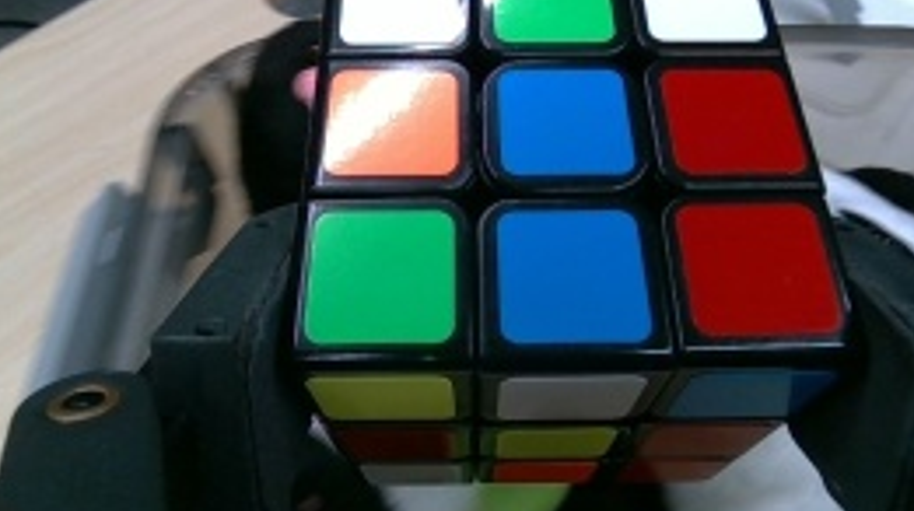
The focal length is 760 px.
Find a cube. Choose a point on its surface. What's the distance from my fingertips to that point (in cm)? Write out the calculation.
Where the fingertips would meet: at (544, 271), depth ≈ 11.4 cm
Cube: at (562, 173), depth ≈ 8.6 cm
Forward = object depth - fingertip depth = 8.6 - 11.4 = -2.8 cm
Right of the fingertips ≈ 0.0 cm
Down from the fingertips ≈ -1.3 cm
Distance = √(forward² + right² + down²) = √((-2.8)² + 0.0² + (-1.3)²) = 3.1 cm
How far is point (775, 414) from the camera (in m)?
0.088
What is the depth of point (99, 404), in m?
0.067
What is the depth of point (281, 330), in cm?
7.9
